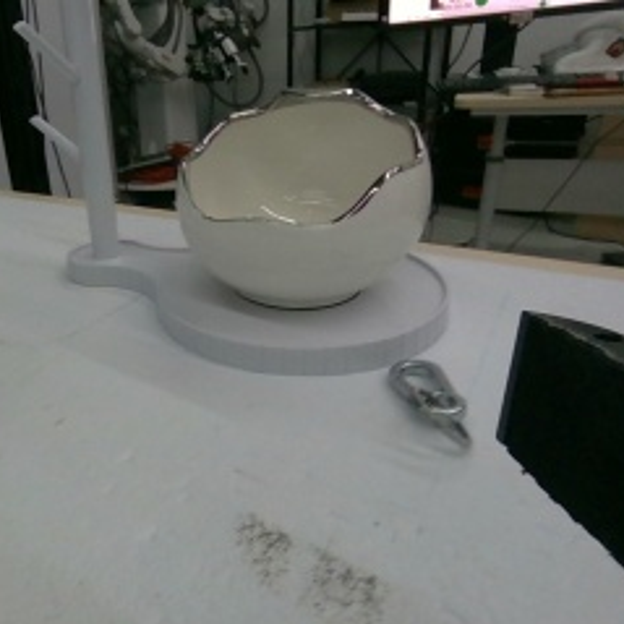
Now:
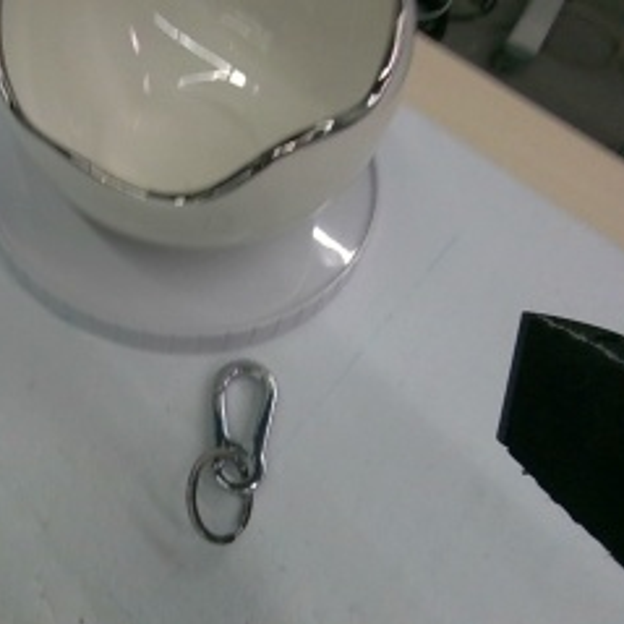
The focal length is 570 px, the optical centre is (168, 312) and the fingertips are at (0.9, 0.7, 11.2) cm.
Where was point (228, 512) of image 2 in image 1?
[447, 441]
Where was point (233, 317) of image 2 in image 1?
[382, 333]
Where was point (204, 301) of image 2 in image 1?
[357, 328]
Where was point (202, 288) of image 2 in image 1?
[350, 323]
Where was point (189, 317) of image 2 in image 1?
[349, 338]
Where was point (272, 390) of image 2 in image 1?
[438, 367]
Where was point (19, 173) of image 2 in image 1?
[188, 297]
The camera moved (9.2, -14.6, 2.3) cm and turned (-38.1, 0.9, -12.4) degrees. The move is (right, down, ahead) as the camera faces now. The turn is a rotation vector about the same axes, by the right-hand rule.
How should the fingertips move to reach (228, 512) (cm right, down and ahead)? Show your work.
In image 1: (447, 441)
Lens distortion: small
Corrected for the turn = (447, 441) rotated by (38.1, -0.9, 12.4) degrees = (455, 108)
Shift in y = 108 - 512 = -404 px
Pixels from centre = 108 - 312 = -204 px
Depth = (focal length × move down - pixels from centre × move ahead) / shift = (570 × (-14.6) - (-204) × 2.3) / (-404) = (-8322 - (-469.2)) / (-404) = -7852.8 / (-404) = 19.4 cm
Right of the camera = (x - centre x) × depth / focal length = (228 - 168) × 19.4 / 570 = 2.0 cm
Down from the camera = (y - centre y) × depth / focal length = (512 - 312) × 19.4 / 570 = 6.8 cm
From the fingertips = (right, down, depth) - fingertips = (2.0, 6.8, 19.4) - (0.9, 0.7, 11.2) = (1.1, 6.1, 8.2) cm
Would closing now pinch that exact spot? no
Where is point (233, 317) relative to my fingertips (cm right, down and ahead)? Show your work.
In image 1: (382, 333)
Lens distortion: small
Corrected for the turn = (382, 333) rotated by (38.1, -0.9, 12.4) degrees = (448, -35)
Shift in y = -35 - 317 = -352 px
Pixels from centre = -35 - 312 = -347 px
Depth = (focal length × move down - pixels from centre × move ahead) / shift = (570 × (-14.6) - (-347) × 2.3) / (-352) = (-8322 - (-798.1)) / (-352) = -7523.9 / (-352) = 21.4 cm
Right of the camera = (x - centre x) × depth / focal length = (233 - 168) × 21.4 / 570 = 2.4 cm
Down from the camera = (y - centre y) × depth / focal length = (317 - 312) × 21.4 / 570 = 0.2 cm
From the fingertips = (right, down, depth) - fingertips = (2.4, 0.2, 21.4) - (0.9, 0.7, 11.2) = (1.5, -0.5, 10.2) cm
Would closing now pinch that exact spot? no
